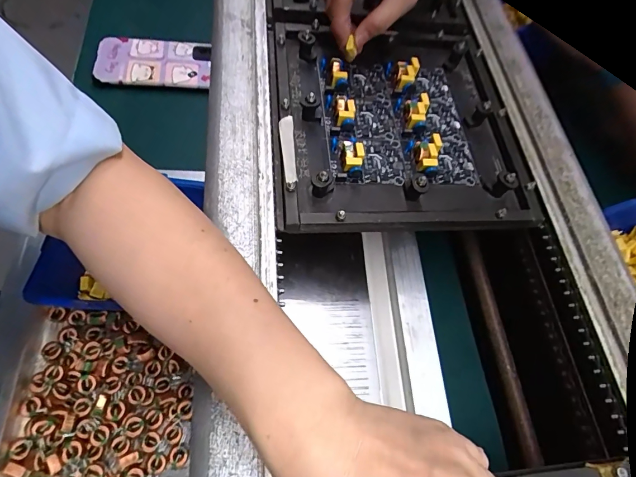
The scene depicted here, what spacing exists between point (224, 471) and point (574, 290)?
27.2 cm

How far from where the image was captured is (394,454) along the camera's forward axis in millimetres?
155

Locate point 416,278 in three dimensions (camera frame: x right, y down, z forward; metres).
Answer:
(0.097, 0.040, 0.369)

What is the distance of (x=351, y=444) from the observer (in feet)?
0.51

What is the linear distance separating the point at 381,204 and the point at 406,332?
0.413 ft

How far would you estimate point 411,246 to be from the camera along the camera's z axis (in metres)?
0.38

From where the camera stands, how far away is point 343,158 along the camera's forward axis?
0.989ft

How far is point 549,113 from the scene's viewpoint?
361 millimetres

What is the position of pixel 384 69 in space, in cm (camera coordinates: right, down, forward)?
(6.5, -16.7, 36.9)

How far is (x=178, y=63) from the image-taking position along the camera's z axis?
458mm

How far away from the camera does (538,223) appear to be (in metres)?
0.30

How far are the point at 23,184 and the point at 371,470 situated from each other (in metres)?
0.21

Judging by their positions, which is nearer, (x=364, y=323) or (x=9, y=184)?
(x=9, y=184)

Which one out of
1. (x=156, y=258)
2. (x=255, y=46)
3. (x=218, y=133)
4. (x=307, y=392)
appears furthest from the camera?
(x=255, y=46)

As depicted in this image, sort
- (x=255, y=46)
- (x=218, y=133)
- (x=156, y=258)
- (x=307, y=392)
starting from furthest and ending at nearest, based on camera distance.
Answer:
(x=255, y=46) → (x=218, y=133) → (x=156, y=258) → (x=307, y=392)

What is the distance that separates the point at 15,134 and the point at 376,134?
248 millimetres

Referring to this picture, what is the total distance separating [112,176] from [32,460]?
8.74 inches

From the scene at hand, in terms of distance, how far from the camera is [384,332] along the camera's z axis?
1.127ft

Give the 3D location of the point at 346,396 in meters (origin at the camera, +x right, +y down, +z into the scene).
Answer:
(0.013, 0.075, 0.176)

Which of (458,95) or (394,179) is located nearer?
(394,179)

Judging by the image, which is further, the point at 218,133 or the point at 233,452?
the point at 218,133

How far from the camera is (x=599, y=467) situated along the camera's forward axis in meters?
0.22

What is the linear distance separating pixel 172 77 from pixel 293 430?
432 millimetres
